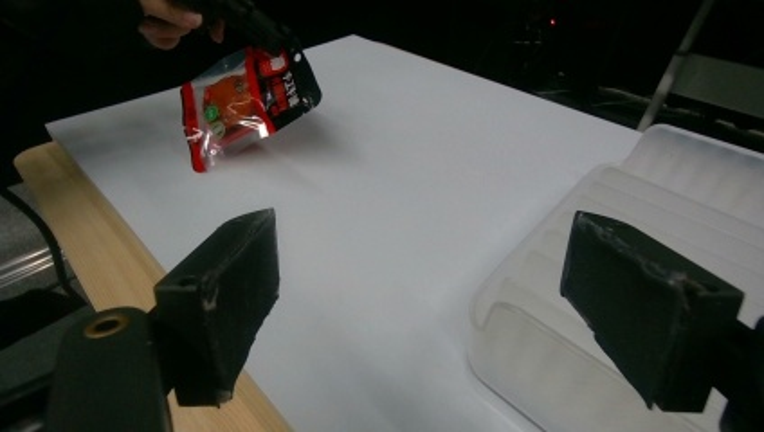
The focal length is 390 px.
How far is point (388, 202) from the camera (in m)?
0.369
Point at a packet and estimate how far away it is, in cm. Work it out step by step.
Location: (244, 99)
Endpoints: (184, 132), (307, 63)
Size in pixels = sqrt((307 - 184)^2 + (132 - 63)^2) = 141 px
True size: about 15.1 cm
Depth = focal length * true size / size in pixels = 390 * 15.1 / 141 = 41.8 cm
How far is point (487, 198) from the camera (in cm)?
37.4
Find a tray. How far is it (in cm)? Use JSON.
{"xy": [683, 180], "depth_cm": 30.0}
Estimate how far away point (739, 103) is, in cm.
134.1
